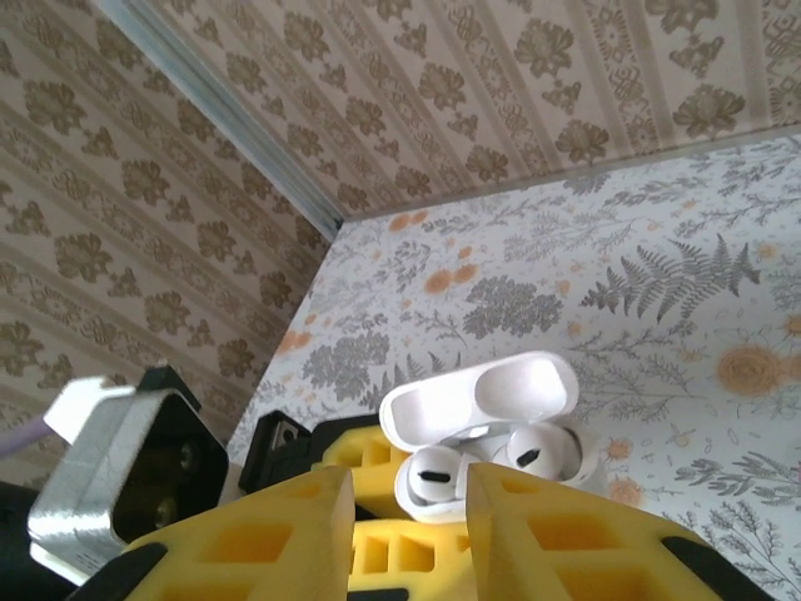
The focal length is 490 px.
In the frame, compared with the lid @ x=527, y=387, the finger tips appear lower.
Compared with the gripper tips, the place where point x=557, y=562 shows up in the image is lower.
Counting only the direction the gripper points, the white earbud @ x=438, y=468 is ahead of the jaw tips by 1.3 inches.
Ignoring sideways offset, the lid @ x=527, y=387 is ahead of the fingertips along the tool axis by 1.8 inches.
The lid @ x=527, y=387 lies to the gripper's right.
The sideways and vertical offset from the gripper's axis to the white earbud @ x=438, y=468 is 0.3 inches to the right and 1.1 inches down.
